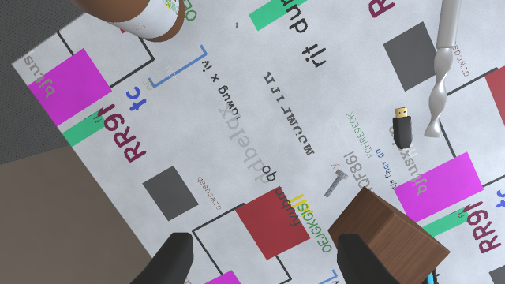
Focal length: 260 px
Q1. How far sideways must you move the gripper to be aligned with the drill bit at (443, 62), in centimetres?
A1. Right by 12.7 centimetres.

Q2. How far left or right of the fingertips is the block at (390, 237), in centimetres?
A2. Right by 8.2 centimetres.

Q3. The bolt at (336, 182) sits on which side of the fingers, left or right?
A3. Right.

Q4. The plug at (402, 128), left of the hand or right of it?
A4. Right.

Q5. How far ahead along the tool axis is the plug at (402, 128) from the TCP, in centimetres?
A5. 9.4 centimetres.

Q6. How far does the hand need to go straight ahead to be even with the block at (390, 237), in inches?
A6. 2.1 inches.

